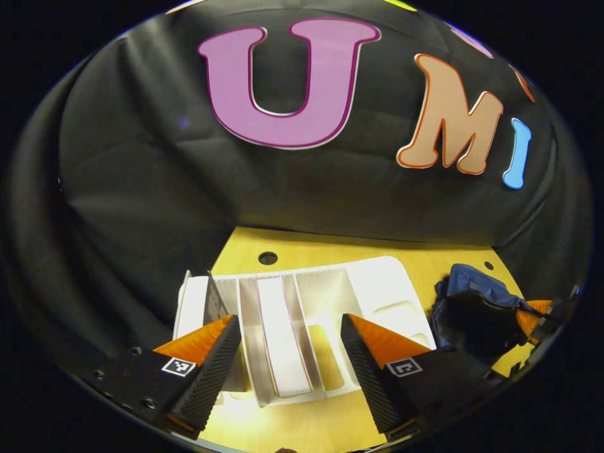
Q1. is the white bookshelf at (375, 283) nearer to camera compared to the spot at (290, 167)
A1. Yes

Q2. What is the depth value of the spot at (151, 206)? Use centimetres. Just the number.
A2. 39.2

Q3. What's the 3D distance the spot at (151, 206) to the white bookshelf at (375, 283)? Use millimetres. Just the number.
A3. 520

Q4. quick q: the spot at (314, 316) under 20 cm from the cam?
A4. No

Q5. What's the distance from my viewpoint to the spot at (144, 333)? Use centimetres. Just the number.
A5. 37.6

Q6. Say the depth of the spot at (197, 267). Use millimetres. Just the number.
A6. 537

